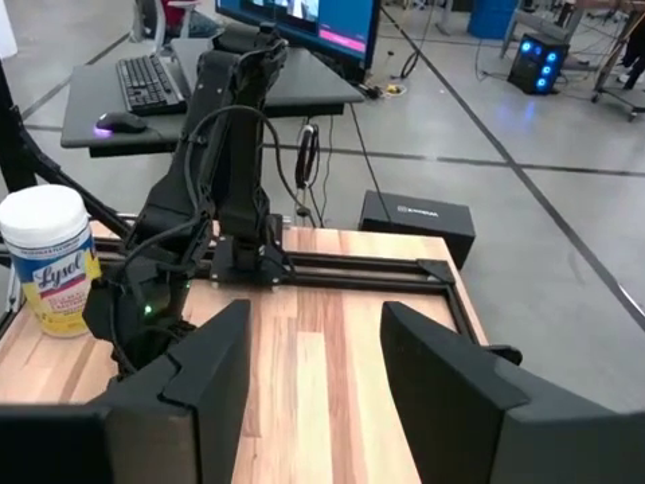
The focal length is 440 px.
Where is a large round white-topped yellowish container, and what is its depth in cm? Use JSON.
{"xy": [40, 213], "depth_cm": 56.1}
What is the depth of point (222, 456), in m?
0.077
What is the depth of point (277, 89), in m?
1.172
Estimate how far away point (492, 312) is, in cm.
202.4
